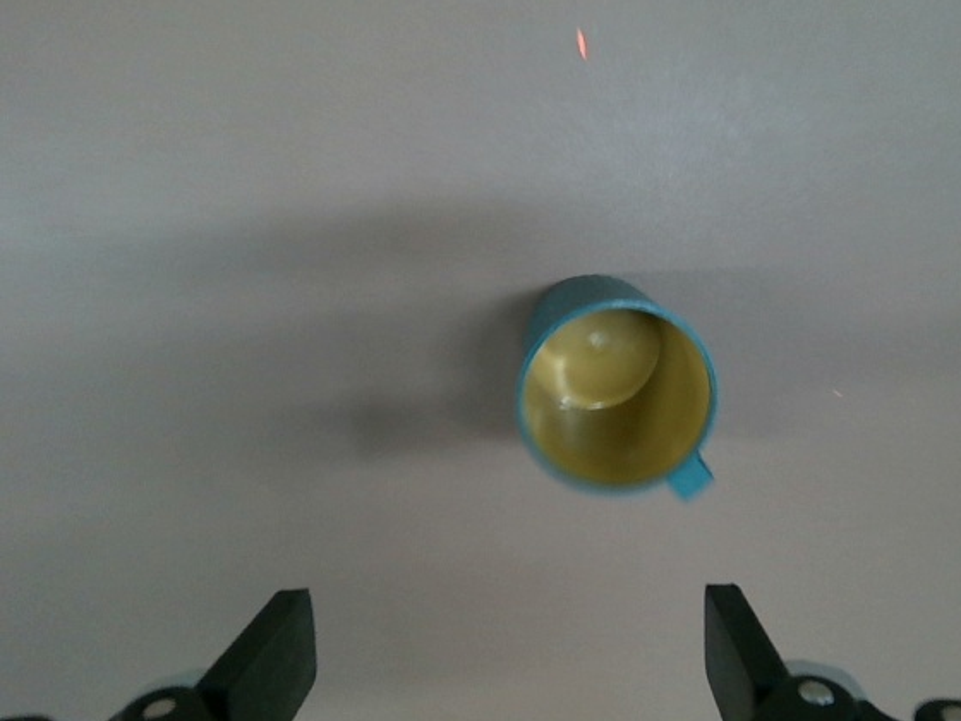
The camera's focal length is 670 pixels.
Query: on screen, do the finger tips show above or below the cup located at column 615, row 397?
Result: The finger tips appear below the cup located at column 615, row 397 in the camera image.
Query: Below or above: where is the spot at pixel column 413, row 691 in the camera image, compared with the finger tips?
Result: In the camera image, the spot at pixel column 413, row 691 is below the finger tips.
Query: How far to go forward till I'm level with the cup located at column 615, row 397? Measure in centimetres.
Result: Around 20cm to go.
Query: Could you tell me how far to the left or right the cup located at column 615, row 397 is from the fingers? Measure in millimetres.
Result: It's 47mm to the right.
